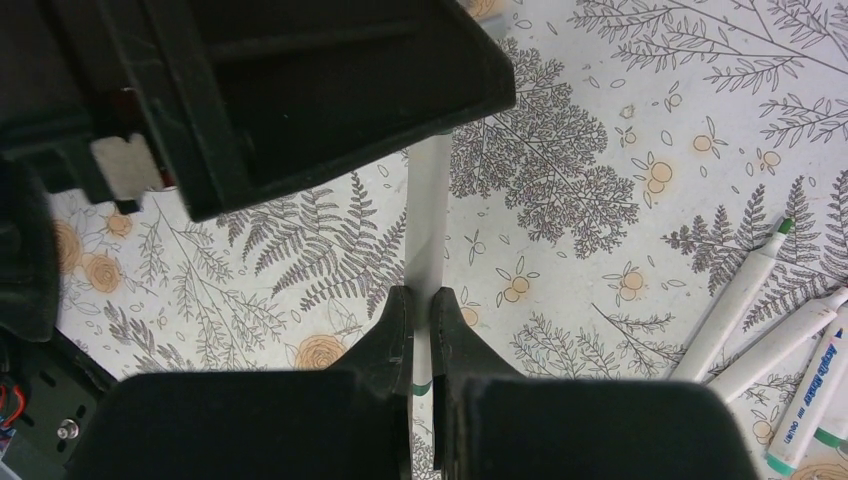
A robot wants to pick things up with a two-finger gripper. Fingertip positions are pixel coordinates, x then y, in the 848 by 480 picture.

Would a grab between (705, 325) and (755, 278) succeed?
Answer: No

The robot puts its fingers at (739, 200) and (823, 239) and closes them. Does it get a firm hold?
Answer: No

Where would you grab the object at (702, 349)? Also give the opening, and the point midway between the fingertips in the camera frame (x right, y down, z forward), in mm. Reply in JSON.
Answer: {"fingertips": [[702, 284], [762, 310]], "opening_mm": 32, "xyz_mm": [160, 28, 225]}

